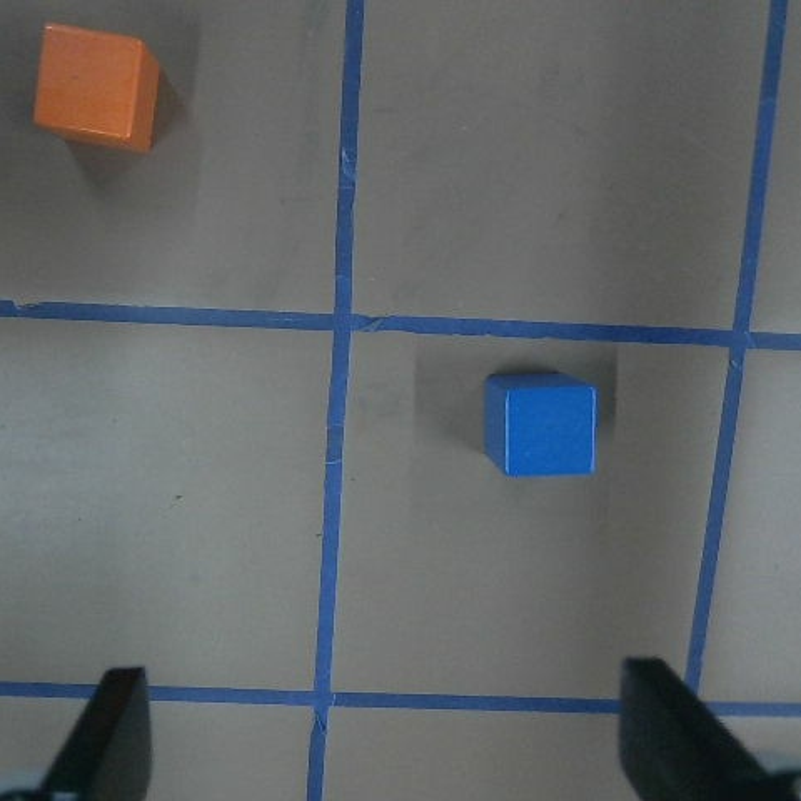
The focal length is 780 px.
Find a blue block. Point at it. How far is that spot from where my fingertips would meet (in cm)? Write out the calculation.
Where the fingertips would meet: at (379, 680), depth ≈ 16.0 cm
Blue block: at (543, 413), depth ≈ 41.2 cm
Ahead = object depth − fingertip depth = 41.2 − 16.0 = 25.2 cm
Right of the fingertips ≈ 10.6 cm
Down from the fingertips ≈ -5.1 cm
Straight-line distance = √(ahead² + right² + down²) = √(25.2² + 10.6² + (-5.1)²) = 27.8 cm
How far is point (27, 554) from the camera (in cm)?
47.0
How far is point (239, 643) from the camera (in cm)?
48.2
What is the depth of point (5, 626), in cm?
47.7
